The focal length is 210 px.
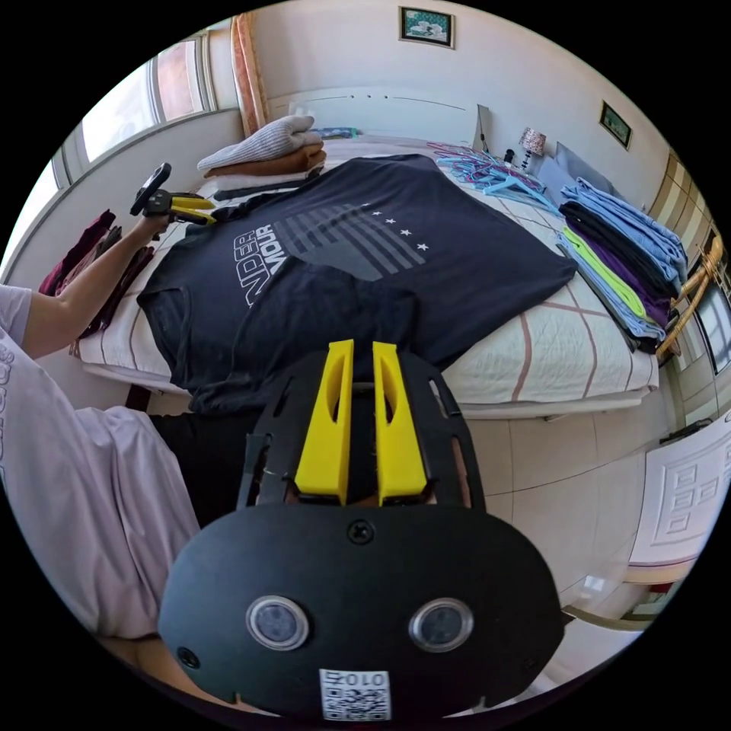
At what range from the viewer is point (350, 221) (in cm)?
35.2

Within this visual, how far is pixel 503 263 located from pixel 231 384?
1.607ft

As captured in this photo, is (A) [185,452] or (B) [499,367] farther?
(B) [499,367]

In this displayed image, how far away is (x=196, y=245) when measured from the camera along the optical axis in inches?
13.56

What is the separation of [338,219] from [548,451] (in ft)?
3.701

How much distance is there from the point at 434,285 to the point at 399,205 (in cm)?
27.0

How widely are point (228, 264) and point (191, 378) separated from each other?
0.674ft

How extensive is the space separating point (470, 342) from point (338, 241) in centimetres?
26.6

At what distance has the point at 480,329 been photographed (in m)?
0.251

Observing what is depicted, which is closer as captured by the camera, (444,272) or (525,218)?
(444,272)

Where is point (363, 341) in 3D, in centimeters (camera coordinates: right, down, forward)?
(-0.3, -3.6, 24.9)

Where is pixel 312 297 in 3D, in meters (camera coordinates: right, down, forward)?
(-0.071, -0.099, 0.268)

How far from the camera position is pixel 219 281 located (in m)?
0.288

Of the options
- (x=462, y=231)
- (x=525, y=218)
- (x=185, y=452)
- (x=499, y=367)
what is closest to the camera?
(x=185, y=452)

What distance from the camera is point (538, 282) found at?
0.294 meters

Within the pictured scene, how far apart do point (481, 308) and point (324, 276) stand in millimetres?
224

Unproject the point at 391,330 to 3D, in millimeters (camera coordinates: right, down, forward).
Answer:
(30, -49, 253)

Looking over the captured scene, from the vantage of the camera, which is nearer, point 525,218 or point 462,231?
point 462,231

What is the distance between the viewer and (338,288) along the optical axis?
27.1 centimetres

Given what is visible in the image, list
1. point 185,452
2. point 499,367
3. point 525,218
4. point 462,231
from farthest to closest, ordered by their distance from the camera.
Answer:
point 525,218 > point 462,231 > point 499,367 > point 185,452

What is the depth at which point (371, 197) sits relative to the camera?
403 millimetres

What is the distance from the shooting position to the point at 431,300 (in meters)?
0.268

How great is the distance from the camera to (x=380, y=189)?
0.416m
